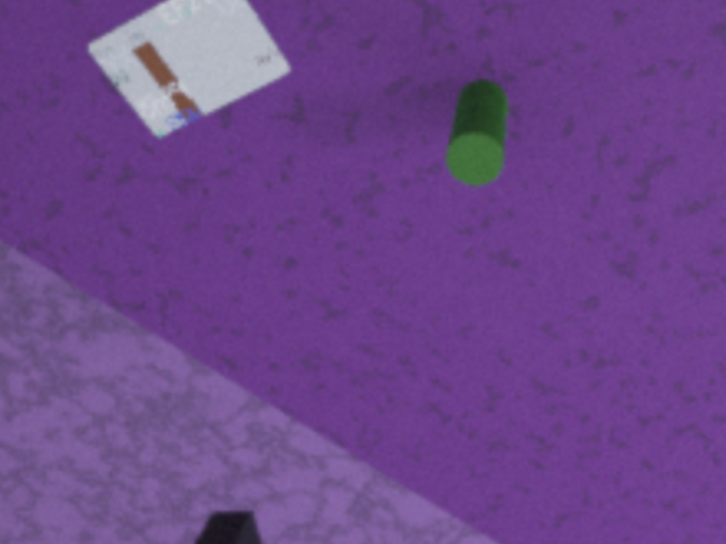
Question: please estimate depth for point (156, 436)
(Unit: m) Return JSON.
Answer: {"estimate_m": 1.871}

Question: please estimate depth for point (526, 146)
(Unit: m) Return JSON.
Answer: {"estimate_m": 0.422}

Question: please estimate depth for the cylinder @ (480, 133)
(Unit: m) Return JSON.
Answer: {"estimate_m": 0.351}

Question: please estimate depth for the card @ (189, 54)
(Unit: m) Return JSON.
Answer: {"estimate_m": 0.430}

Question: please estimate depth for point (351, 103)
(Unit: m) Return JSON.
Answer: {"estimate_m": 0.428}

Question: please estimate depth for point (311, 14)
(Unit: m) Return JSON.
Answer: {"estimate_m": 0.407}

